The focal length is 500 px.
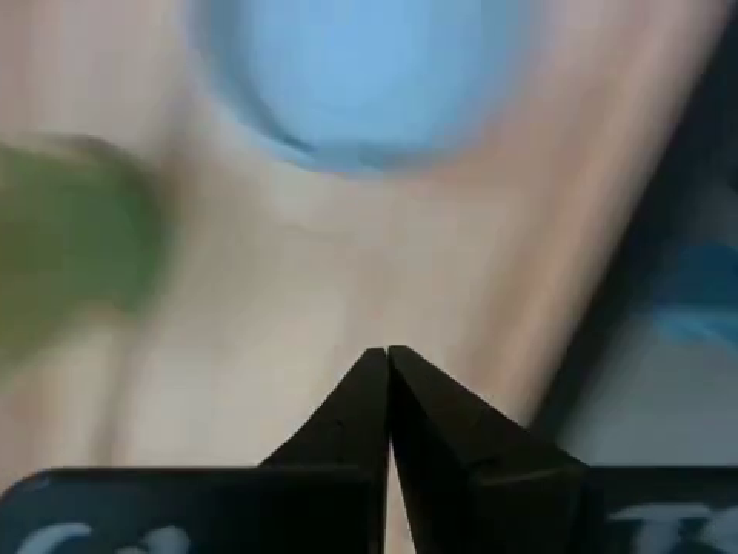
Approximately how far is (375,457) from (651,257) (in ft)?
0.443

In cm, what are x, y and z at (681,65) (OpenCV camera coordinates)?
(8.8, -6.0, 14.6)

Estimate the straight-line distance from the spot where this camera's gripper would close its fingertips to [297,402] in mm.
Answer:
83

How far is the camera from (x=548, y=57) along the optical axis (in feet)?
0.487

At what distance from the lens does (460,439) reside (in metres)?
0.065

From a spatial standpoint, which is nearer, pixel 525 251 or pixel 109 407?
pixel 525 251

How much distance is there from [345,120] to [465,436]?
11.7 centimetres

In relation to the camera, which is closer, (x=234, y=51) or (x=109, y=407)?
(x=234, y=51)

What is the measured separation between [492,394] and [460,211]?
64 millimetres

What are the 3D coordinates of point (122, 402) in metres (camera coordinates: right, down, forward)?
(-0.100, 0.050, 0.193)

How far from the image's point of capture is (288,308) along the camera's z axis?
0.571 ft

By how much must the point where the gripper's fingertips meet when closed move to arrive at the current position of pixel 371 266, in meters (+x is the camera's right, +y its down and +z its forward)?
(-0.003, -0.024, 0.058)

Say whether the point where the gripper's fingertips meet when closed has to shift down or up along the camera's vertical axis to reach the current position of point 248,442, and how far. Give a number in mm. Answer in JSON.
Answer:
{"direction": "down", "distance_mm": 44}

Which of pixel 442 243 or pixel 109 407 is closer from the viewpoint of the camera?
pixel 442 243

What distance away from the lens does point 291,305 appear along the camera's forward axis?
0.570 feet

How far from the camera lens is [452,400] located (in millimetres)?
78

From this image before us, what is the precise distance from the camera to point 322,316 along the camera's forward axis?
174 millimetres

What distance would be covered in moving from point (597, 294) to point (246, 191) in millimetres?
119

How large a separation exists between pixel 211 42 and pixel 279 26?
0.023 m

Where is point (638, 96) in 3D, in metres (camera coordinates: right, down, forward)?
(0.078, -0.052, 0.149)

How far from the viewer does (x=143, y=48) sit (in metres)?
0.158

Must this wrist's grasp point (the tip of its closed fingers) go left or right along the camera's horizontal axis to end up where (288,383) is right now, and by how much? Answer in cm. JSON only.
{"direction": "left", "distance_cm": 3.3}

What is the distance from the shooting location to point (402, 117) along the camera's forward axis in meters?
0.156

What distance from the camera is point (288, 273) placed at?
17.1cm

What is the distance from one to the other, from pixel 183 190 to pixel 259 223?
0.095 feet
